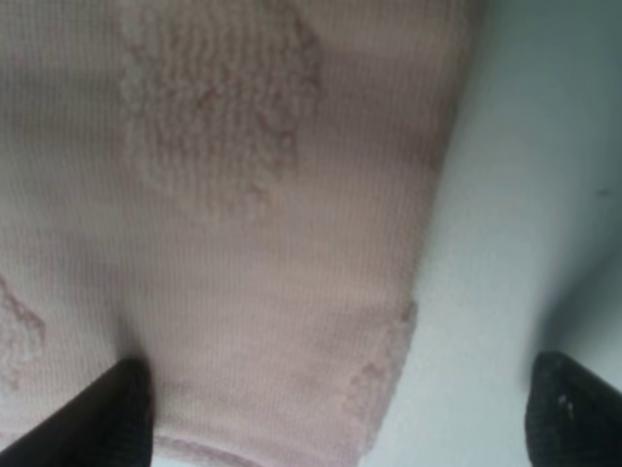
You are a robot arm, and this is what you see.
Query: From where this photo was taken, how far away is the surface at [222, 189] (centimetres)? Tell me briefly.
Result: Looks like 9.5 cm.
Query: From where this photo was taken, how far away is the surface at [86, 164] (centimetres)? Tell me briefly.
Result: Looks like 9.5 cm.
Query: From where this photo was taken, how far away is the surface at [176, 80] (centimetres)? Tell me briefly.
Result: Looks like 8.7 cm.
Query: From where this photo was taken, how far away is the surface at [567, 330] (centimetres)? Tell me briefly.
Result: Looks like 11.3 cm.
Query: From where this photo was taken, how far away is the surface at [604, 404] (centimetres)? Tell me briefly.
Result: Looks like 8.5 cm.
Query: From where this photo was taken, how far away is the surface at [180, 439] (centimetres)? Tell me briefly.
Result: Looks like 12.4 cm.
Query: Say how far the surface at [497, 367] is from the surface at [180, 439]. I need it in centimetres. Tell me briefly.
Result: Approximately 6.7 cm.
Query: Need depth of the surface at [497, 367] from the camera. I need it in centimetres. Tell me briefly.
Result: Somewhere near 11.9 cm.
